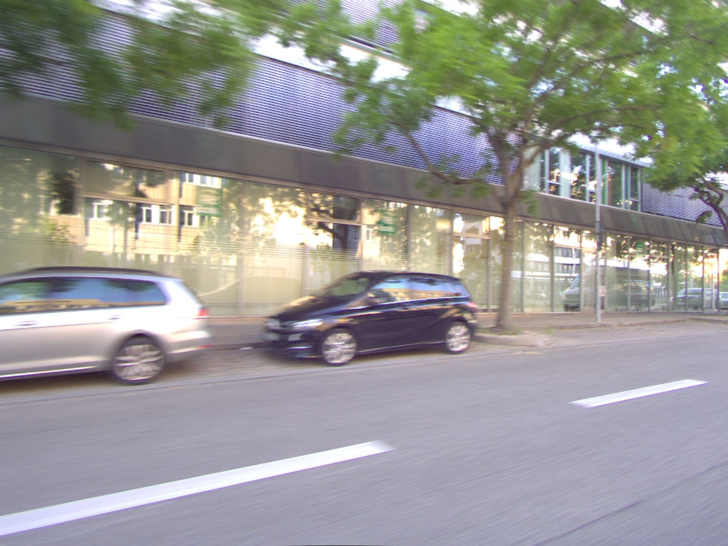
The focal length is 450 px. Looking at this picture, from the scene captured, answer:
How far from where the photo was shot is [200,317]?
634 centimetres

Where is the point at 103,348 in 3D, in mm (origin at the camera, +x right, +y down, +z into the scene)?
(-3331, 923, 5562)

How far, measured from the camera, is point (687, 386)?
21.7ft

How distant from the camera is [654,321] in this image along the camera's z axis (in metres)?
16.4

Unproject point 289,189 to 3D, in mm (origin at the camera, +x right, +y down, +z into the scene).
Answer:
(-2140, -2274, 12622)

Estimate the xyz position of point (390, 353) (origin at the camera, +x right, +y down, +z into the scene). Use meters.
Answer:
(0.48, 1.45, 8.38)

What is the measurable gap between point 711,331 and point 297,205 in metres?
13.0

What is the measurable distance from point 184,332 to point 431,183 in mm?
9322

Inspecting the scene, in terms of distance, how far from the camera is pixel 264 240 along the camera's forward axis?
12115 mm

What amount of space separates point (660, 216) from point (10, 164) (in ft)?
74.1

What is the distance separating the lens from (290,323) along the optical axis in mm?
7165

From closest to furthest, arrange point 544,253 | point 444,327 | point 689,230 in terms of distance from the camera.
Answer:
point 444,327 → point 544,253 → point 689,230

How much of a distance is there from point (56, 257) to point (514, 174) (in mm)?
10661

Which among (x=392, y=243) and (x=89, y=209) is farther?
(x=392, y=243)

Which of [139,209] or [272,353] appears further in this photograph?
[139,209]

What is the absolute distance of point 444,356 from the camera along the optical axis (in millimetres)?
8461

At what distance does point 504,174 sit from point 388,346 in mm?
5472

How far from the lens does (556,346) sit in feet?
32.8

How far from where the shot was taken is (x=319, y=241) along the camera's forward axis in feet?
62.2

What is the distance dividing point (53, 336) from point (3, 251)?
17.1 feet

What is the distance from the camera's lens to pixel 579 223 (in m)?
19.6

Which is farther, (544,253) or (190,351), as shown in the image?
(544,253)

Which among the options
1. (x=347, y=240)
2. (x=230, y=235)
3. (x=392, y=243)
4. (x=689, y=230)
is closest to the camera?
(x=230, y=235)
